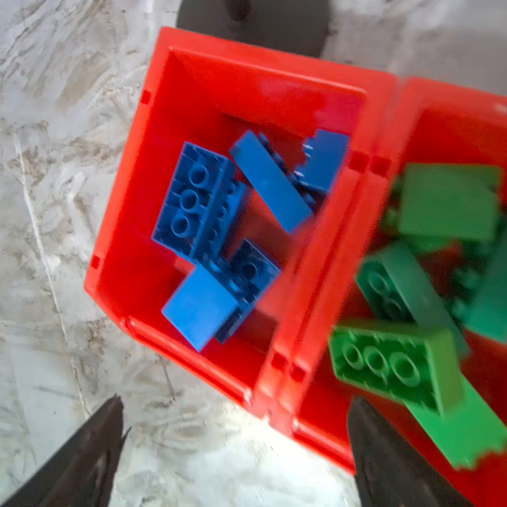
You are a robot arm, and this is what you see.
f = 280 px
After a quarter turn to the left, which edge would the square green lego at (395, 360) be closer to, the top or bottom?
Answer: top
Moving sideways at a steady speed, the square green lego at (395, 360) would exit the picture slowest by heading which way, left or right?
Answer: left
